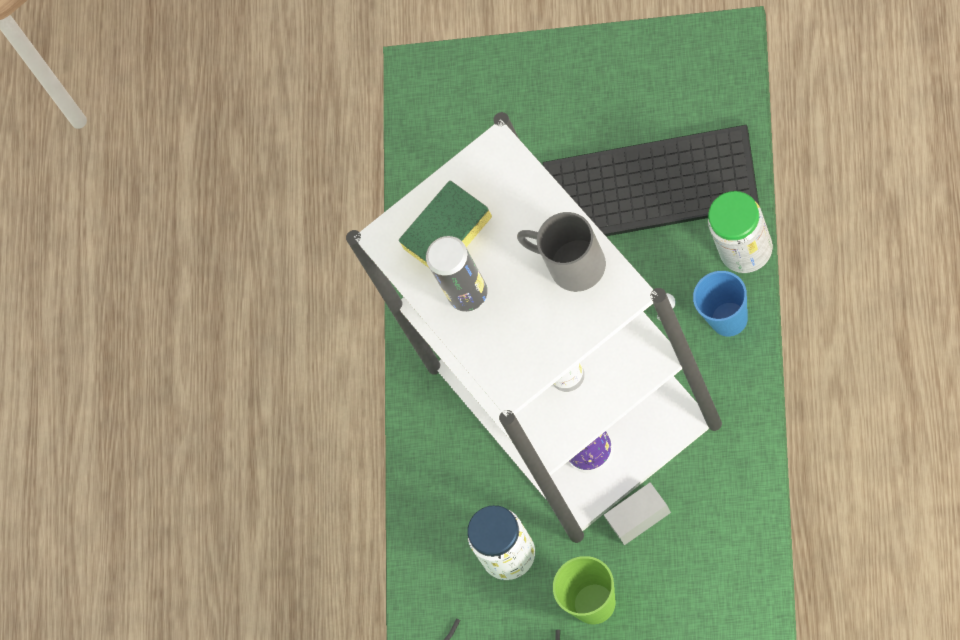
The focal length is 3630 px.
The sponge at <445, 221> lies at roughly 4.7 m from the camera.
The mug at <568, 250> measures 0.1 m across.
